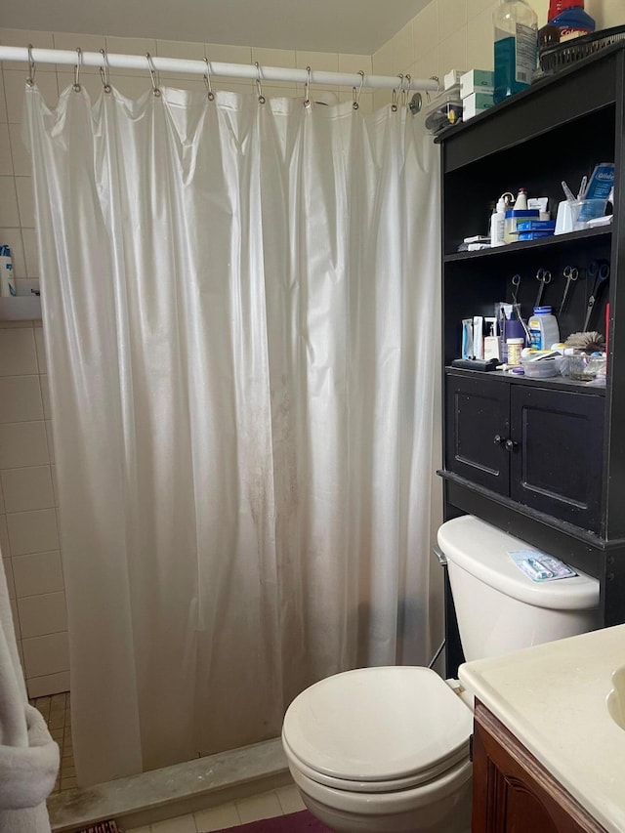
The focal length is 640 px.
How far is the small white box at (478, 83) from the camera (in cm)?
148.0
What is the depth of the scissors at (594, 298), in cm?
141.4
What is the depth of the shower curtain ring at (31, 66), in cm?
151.1
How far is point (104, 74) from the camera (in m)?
1.541
